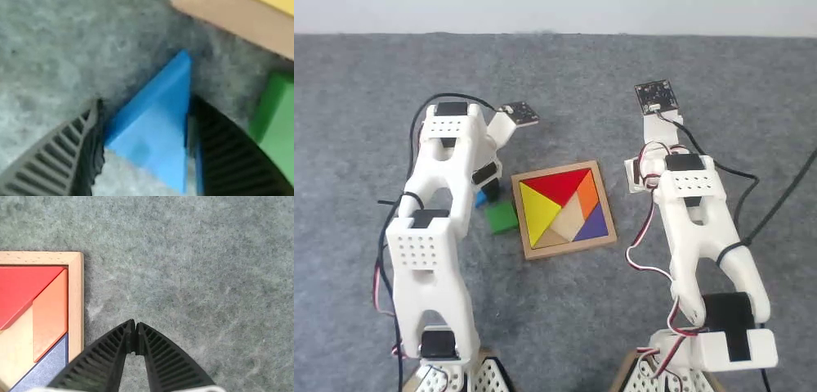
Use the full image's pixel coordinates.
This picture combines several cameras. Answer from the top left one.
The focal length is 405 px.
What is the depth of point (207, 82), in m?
0.12
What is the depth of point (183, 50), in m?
0.11
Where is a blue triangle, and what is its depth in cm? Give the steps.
Position in the image: (156, 121)
Edges: (112, 118), (186, 121)
Apparent size = √((186 − 112)² + (121 − 118)²) = 74 px
Physical size ≈ 2.2 cm
Distance from the camera = focal length × physical size ÷ apparent size = 405 × 2.2 ÷ 74 = 12.0 cm
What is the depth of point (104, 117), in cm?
11.8
